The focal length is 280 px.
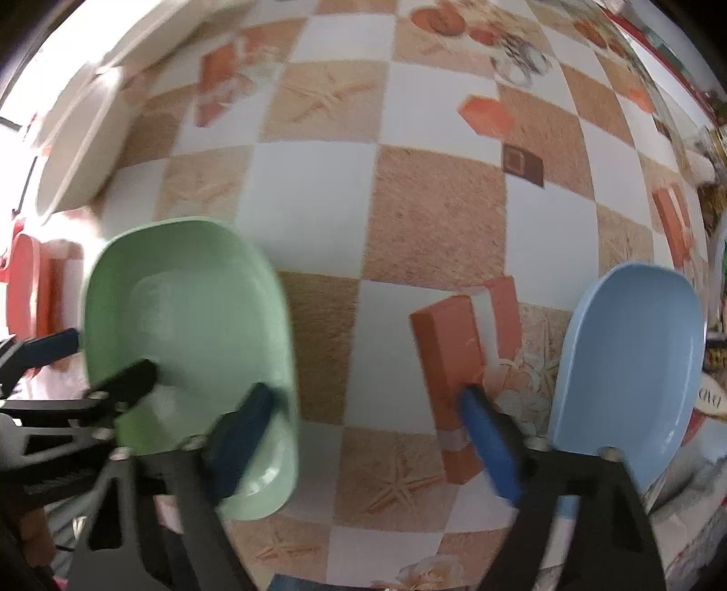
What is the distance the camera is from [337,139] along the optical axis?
5.47 inches

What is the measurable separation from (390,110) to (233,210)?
11.1cm

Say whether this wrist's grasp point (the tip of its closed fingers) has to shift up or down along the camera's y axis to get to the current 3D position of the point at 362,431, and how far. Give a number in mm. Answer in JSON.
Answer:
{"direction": "down", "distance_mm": 30}

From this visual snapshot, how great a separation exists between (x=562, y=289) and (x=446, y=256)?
7.9 centimetres

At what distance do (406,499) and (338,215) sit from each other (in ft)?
0.564

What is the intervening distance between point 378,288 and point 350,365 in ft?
0.138

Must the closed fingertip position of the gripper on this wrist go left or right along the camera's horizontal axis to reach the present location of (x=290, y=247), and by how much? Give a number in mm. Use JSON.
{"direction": "left", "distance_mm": 40}

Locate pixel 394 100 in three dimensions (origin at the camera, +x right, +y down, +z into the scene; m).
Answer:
(0.019, -0.129, 0.138)

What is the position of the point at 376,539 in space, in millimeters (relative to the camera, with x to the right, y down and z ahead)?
(9, 159, 146)

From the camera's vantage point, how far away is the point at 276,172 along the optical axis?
0.141 meters

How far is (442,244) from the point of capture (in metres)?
0.142

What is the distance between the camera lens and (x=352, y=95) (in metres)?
0.139

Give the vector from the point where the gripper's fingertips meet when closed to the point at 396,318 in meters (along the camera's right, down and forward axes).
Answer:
(0.015, -0.033, 0.013)

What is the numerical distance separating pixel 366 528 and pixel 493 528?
0.093 meters

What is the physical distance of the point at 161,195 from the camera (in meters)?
0.145

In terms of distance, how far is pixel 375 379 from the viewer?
14.4cm

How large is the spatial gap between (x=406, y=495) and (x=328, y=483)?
49mm

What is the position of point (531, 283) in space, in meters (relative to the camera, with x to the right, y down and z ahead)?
(0.097, -0.015, 0.141)

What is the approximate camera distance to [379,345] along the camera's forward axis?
143 mm

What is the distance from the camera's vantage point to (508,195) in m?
0.140

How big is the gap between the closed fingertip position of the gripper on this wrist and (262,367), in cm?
5.3

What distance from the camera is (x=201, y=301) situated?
0.134m
